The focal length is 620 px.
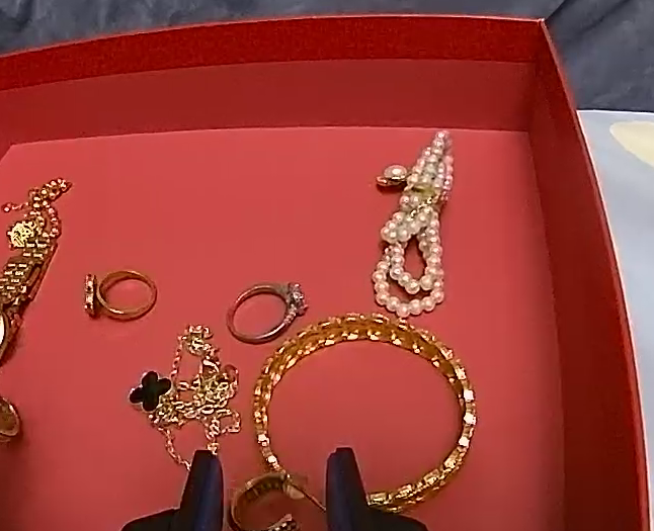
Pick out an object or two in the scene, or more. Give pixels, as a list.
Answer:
- small gold hoop [265, 511]
- gold bangle [366, 408]

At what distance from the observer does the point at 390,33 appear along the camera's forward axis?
210 millimetres

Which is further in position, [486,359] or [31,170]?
[31,170]

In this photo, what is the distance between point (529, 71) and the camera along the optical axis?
0.685ft

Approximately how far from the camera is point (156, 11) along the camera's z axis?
625mm

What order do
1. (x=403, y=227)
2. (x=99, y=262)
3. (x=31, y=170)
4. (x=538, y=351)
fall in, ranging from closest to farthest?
(x=538, y=351) → (x=403, y=227) → (x=99, y=262) → (x=31, y=170)

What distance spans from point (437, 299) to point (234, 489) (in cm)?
7.8

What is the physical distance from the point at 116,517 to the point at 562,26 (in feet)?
2.037

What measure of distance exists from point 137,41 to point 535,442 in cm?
19.7

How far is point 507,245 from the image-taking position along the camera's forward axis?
0.193m

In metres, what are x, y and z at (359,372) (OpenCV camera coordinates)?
(0.009, 0.029, 0.169)

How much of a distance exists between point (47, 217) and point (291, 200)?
0.317ft

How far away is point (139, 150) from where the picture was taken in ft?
0.812

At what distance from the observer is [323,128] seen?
0.791ft

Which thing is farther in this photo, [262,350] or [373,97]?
[373,97]

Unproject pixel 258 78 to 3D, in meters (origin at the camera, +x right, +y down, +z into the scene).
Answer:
(-0.025, -0.072, 0.230)

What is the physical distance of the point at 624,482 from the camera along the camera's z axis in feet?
0.326

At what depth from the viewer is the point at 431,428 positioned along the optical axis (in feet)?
0.510
